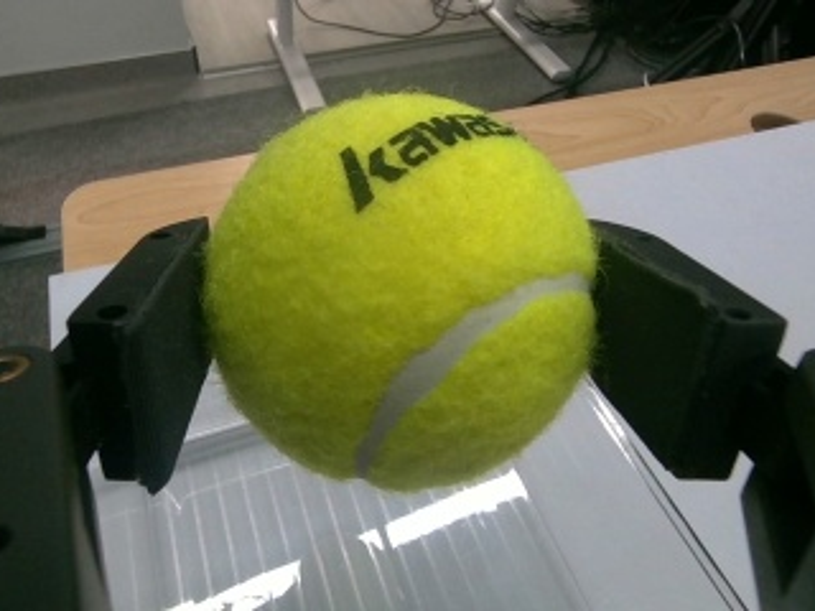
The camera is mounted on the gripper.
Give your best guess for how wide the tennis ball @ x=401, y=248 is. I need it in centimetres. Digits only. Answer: 5.2
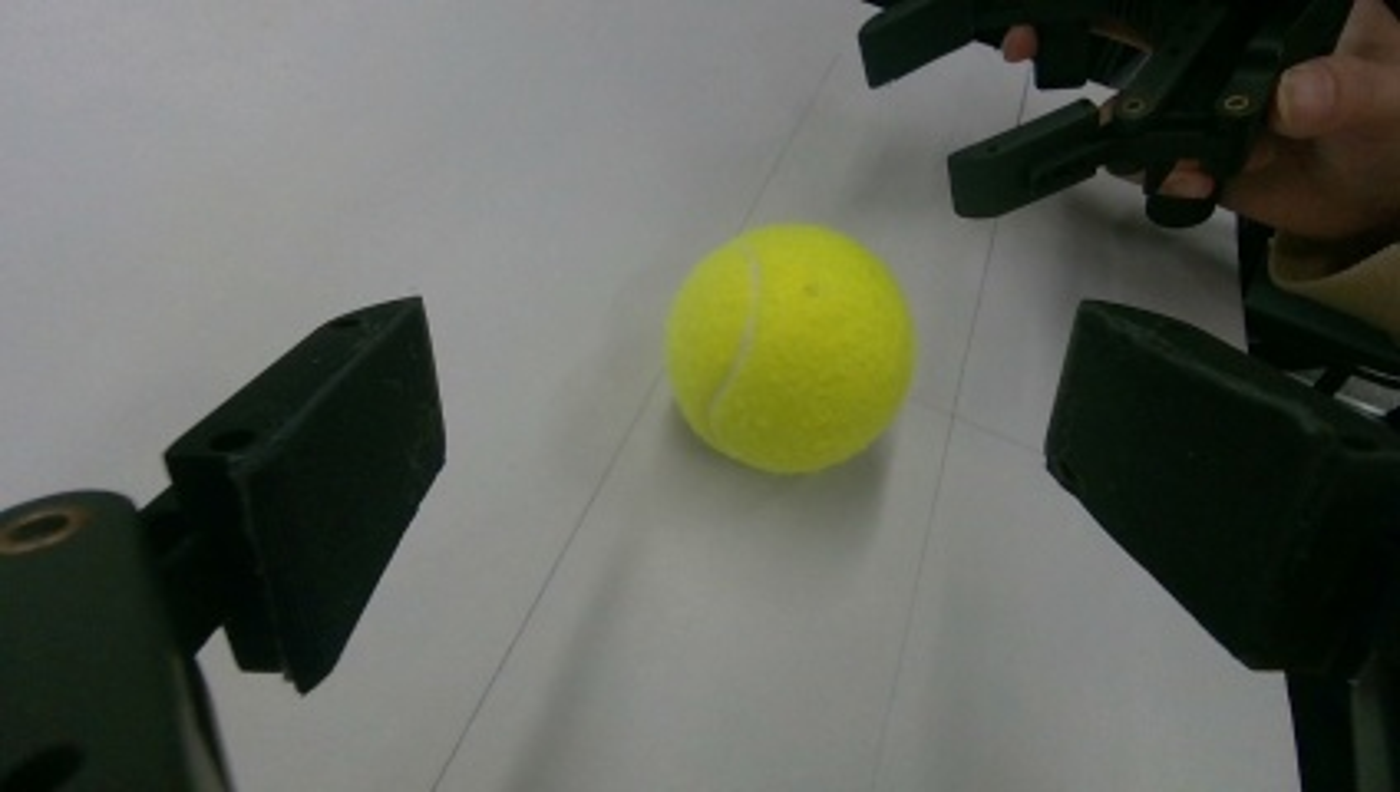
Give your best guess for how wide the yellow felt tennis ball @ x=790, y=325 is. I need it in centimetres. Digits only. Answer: 6.1
